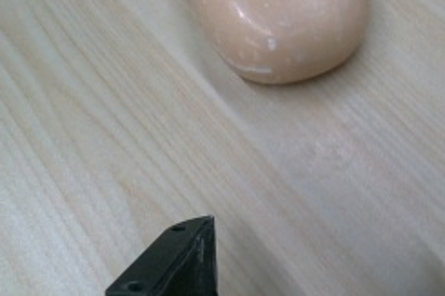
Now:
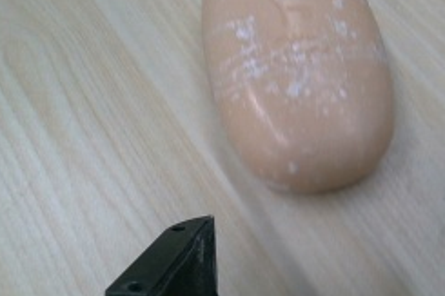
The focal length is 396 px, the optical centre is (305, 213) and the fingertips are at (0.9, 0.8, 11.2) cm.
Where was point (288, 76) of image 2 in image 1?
out of view
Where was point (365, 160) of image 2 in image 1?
[345, 33]
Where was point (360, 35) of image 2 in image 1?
out of view
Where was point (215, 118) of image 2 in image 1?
[193, 30]
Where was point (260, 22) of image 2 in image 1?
out of view
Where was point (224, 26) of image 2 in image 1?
out of view
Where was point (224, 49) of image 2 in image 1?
out of view
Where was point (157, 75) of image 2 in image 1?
[132, 1]
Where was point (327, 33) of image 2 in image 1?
out of view
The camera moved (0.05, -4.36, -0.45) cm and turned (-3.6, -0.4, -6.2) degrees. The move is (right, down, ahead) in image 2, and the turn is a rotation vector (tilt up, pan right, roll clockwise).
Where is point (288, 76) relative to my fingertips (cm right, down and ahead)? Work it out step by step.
Same point in image 1: out of view, so can't triangulate
Depth by eye ~ 11.4 cm
Right of the camera = (x - centre x) * depth / focal length = (288 - 305) * 11.4 / 396 = -0.5 cm
Down from the camera = (y - centre y) * depth / focal length = (76 - 213) * 11.4 / 396 = -3.9 cm
From the fingertips = (right, down, depth) - fingertips = (-0.5, -3.9, 11.4) - (0.9, 0.8, 11.2) = (-1.4, -4.7, 0.2) cm
If I closed now, would that point be between the fingertips? no
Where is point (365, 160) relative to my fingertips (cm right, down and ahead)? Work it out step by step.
Same point in image 1: (345, 33)
Lens distortion: small
Without the rotation = (345, 33) rotated by (3.6, 0.4, 6.2) degrees = (370, 8)
Disparity in y = 8 - 160 = -152 px
Pixels from centre = 8 - 213 = -205 px
Depth = (focal length * move down - pixels from centre * move ahead) / disparity = (396 * (-4.36) - (-205) * (-0.45)) / (-152) = (-1726.56 - 92.25) / (-152) = -1818.81 / (-152) = 12.0 cm
Right of the camera = (x - centre x) * depth / focal length = (365 - 305) * 12.0 / 396 = 1.8 cm
Down from the camera = (y - centre y) * depth / focal length = (160 - 213) * 12.0 / 396 = -1.6 cm
From the fingertips = (right, down, depth) - fingertips = (1.8, -1.6, 12.0) - (0.9, 0.8, 11.2) = (0.9, -2.4, 0.8) cm
If I closed now, would that point be between the fingertips? no
